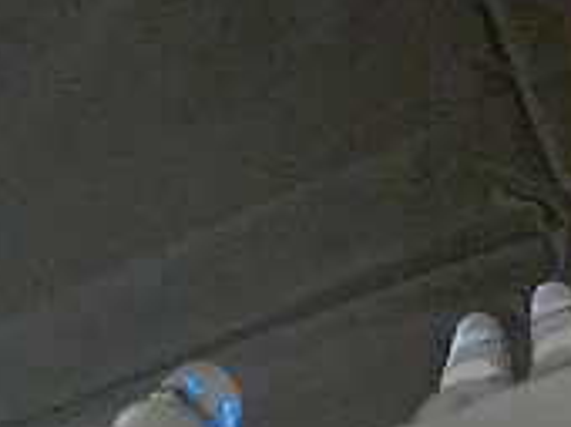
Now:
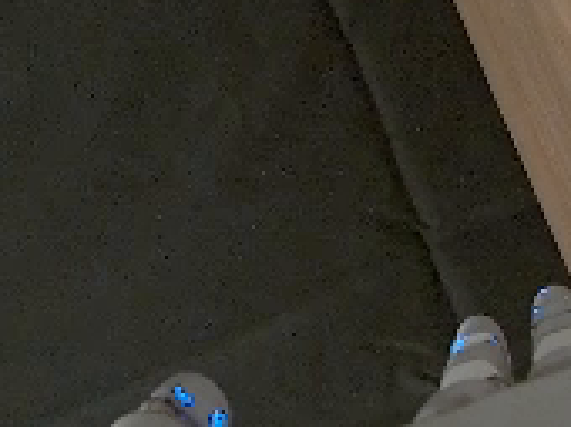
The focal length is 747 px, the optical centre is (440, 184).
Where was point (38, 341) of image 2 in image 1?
[200, 160]
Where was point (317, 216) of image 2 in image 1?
[422, 59]
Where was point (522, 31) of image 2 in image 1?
out of view
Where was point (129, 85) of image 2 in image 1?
out of view
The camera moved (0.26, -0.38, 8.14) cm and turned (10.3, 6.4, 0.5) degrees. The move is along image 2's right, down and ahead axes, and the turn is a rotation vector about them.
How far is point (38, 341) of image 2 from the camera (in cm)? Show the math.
In image 1: (200, 160)
Lens distortion: small, but non-square pixels can throw off triangulation
Estimated depth ≈ 47.1 cm
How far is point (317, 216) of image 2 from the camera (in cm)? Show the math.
In image 1: (422, 59)
Lens distortion: small, but non-square pixels can throw off triangulation
Estimated depth ≈ 49.5 cm
